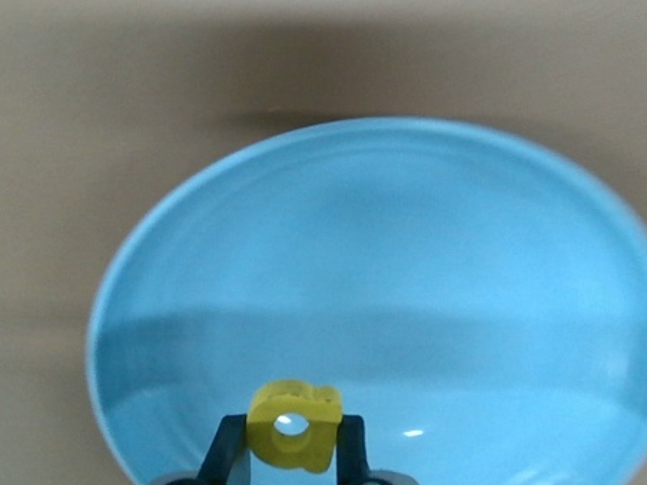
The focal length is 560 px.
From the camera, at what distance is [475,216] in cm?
18.0

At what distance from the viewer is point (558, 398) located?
208 millimetres

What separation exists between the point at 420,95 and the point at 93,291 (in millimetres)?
133

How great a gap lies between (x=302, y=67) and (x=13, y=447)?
0.655 ft

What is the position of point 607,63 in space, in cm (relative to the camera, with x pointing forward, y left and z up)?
(16.6, -8.6, 5.4)

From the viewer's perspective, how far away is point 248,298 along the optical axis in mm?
195

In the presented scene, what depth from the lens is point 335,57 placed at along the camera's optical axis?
0.544 feet

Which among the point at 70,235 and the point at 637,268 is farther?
the point at 70,235

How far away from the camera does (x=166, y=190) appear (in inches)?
7.26

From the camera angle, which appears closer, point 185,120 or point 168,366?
point 185,120

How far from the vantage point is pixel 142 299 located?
187mm

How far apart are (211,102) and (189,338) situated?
84 millimetres

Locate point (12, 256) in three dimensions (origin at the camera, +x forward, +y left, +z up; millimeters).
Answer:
(195, 110, -5)

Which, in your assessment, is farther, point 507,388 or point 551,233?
point 507,388

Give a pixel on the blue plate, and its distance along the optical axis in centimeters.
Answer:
[435, 275], 19.0 centimeters

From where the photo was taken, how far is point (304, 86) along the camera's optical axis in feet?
0.555

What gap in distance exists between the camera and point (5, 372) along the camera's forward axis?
0.714ft

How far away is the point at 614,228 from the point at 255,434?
0.399 feet
